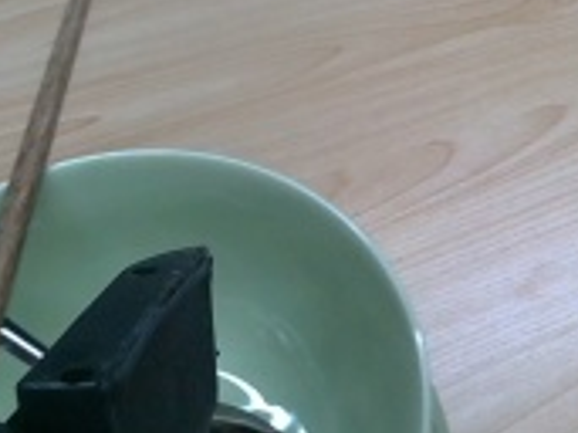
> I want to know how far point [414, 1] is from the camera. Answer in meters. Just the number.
0.316
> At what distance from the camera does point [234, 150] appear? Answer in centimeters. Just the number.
27.0
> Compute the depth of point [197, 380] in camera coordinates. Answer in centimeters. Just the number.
9.5
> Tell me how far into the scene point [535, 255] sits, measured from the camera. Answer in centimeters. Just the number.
23.9
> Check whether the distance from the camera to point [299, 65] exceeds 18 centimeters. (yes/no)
Yes
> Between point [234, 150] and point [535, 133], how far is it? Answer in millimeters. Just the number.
112
